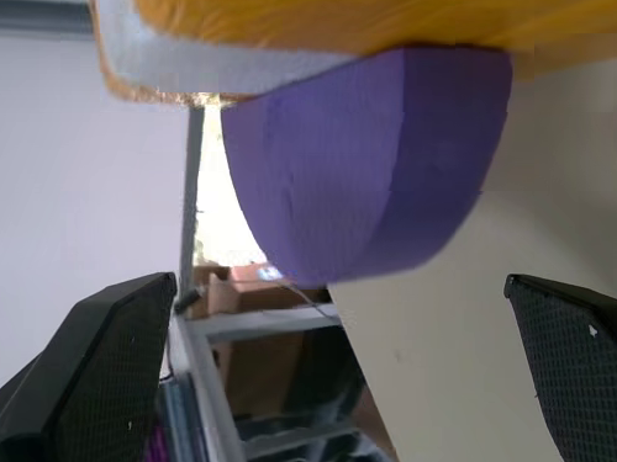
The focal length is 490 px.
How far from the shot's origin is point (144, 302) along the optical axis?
8.3 centimetres

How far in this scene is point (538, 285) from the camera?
9.4cm

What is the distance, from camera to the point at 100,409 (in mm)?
65

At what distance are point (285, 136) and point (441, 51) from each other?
4.0 centimetres

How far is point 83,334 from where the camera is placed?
0.223 feet

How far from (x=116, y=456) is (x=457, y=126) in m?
0.07

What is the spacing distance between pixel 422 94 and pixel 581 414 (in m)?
0.06

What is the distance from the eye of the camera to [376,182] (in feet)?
0.29

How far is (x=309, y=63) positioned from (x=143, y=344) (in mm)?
56

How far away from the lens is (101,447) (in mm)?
64

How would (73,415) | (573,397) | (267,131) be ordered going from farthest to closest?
(267,131) → (573,397) → (73,415)

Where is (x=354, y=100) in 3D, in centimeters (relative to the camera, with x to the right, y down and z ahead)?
(0.8, -2.3, 8.6)

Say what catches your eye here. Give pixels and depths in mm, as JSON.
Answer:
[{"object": "purple block", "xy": [365, 164], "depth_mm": 89}]

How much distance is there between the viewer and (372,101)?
8.3 centimetres

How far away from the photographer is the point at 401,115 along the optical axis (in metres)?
0.08

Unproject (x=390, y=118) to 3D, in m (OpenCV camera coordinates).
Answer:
(0.013, -0.018, 0.081)

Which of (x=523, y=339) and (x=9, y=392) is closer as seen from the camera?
(x=9, y=392)

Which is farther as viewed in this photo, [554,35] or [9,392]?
[554,35]
